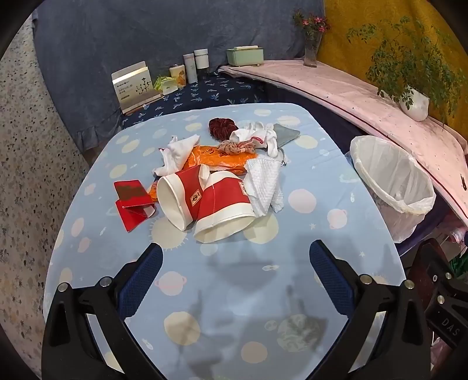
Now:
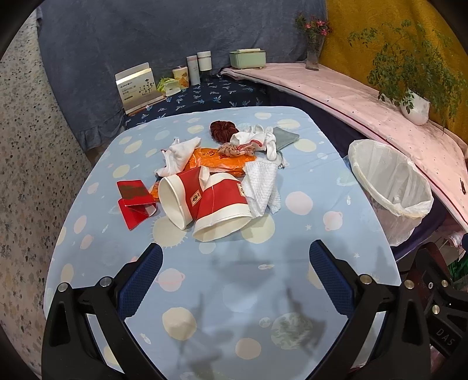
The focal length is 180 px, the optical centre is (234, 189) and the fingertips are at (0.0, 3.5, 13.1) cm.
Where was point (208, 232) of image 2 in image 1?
[210, 233]
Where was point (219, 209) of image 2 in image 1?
[220, 208]
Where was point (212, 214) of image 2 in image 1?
[213, 214]
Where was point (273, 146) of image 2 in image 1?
[274, 143]
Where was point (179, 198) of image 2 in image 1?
[178, 198]
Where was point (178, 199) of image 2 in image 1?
[178, 199]
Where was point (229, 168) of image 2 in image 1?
[229, 166]
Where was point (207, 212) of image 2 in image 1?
[208, 213]
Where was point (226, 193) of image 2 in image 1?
[228, 192]
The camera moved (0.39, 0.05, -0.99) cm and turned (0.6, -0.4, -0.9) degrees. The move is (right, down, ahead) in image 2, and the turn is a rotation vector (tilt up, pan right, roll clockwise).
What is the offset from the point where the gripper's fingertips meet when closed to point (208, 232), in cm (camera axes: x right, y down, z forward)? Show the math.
Match in image 1: (210, 233)
Lens distortion: small
Without the rotation = (210, 233) rotated by (-0.6, 0.4, 0.9) degrees = (211, 235)
Disparity in x = 211 − 208 = 3 px, too small to triangulate
Depth ≈ 24.4 cm
Right of the camera ≈ -3.6 cm
Down from the camera ≈ 6.0 cm
From the fingertips = (right, down, depth) − fingertips = (-3.6, 6.0, 24.4) − (0.0, 3.5, 13.1) = (-3.6, 2.5, 11.3) cm
Between the fingers? no
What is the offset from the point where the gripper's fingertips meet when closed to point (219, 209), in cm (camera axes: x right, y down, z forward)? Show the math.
Match in image 1: (220, 208)
Lens distortion: small
Without the rotation = (220, 208) rotated by (-0.6, 0.4, 0.9) degrees = (221, 210)
Disparity in x = 221 − 219 = 2 px, too small to triangulate
Depth ≈ 23.0 cm
Right of the camera = (x − centre x) × depth ÷ focal length = (219 − 234) × 23.0 ÷ 180 = -1.9 cm
Down from the camera = (y − centre y) × depth ÷ focal length = (209 − 189) × 23.0 ÷ 180 = 2.6 cm
From the fingertips = (right, down, depth) − fingertips = (-1.9, 2.6, 23.0) − (0.0, 3.5, 13.1) = (-1.9, -0.9, 9.9) cm
Between the fingers? no
